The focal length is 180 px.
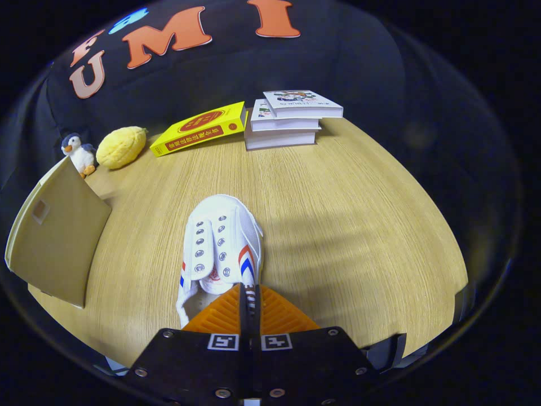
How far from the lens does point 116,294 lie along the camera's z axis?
15.6cm

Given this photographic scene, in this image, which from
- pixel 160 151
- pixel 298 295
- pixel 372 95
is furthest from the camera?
pixel 372 95

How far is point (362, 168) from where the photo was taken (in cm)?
30.9

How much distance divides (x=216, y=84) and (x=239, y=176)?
48.4cm

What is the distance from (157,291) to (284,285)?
0.503 ft

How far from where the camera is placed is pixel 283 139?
1.266 feet

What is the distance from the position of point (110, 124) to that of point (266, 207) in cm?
90.3

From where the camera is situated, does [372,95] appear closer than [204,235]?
No

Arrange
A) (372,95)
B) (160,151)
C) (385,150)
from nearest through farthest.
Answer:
(385,150) → (160,151) → (372,95)

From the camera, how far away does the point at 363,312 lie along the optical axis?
13.8 centimetres

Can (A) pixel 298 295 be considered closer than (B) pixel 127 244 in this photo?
Yes

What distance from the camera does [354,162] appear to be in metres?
0.326

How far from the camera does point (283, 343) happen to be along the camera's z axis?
5.9cm

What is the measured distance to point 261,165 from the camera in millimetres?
341

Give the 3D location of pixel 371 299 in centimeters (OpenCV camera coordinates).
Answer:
(11.1, 11.3, 14.7)

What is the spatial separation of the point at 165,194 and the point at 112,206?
0.156 m

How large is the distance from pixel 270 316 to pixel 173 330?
0.058m

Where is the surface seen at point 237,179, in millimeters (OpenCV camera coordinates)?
(-57, -48, 316)

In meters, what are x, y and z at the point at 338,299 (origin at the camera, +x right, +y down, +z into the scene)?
(0.073, 0.111, 0.155)

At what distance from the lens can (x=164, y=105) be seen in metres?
0.537

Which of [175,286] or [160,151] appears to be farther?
[160,151]

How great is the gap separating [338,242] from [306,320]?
13.6 cm

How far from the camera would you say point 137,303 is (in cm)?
15.2
